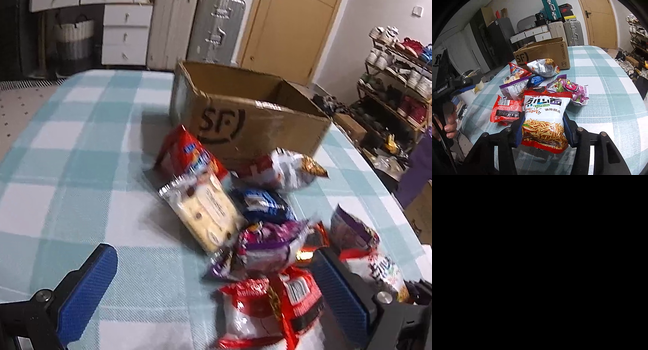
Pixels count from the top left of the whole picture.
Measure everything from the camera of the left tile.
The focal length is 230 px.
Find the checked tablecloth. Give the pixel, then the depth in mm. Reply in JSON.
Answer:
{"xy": [49, 177], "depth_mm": 239}

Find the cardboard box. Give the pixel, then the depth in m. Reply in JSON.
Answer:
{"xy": [251, 119], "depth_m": 0.268}

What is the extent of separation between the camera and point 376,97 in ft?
4.52

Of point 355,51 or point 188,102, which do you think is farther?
point 355,51

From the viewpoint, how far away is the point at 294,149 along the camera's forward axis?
31.5cm

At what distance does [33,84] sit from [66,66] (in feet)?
1.01

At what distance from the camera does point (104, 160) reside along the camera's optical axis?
0.28 m

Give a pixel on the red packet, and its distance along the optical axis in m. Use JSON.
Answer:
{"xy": [269, 305], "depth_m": 0.168}

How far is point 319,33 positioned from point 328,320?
8.987ft

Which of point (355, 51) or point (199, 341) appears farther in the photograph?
point (355, 51)

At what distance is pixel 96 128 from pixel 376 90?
6.071 ft

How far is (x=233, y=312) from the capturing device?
0.540 feet

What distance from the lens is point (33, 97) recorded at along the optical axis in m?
1.15

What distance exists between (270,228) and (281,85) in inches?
12.02

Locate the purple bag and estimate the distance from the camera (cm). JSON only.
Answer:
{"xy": [266, 249], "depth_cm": 17.1}

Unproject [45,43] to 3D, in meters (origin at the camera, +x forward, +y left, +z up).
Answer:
(1.301, 1.405, 1.095)

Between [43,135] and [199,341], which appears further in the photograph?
[43,135]

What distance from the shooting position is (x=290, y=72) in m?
2.37

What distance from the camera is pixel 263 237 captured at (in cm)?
19.7

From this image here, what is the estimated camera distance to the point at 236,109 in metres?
0.26

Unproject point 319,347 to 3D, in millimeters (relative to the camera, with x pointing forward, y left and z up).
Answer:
(162, -101, -167)
